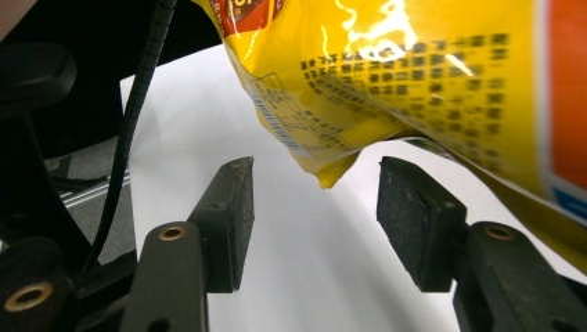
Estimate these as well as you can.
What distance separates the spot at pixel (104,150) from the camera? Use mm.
1240 mm.
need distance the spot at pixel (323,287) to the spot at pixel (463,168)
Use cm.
12.6 cm.
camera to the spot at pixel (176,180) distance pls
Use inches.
9.5 in.
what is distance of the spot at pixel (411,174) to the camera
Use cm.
8.6 cm.
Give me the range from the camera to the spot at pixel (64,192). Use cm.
115.3 cm.
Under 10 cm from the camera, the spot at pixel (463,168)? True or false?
False.
